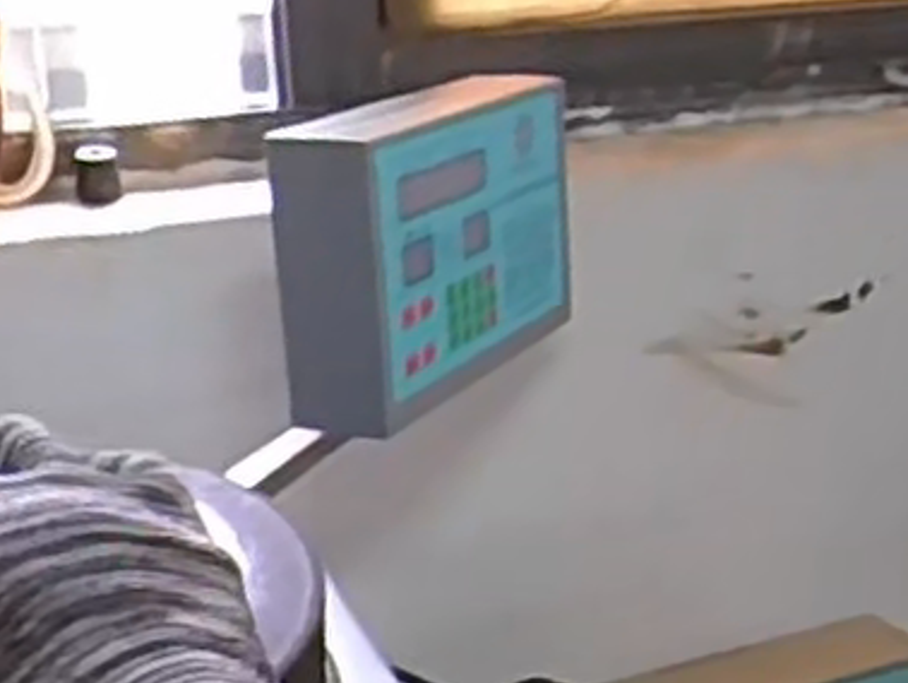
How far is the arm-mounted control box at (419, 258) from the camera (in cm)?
87.8
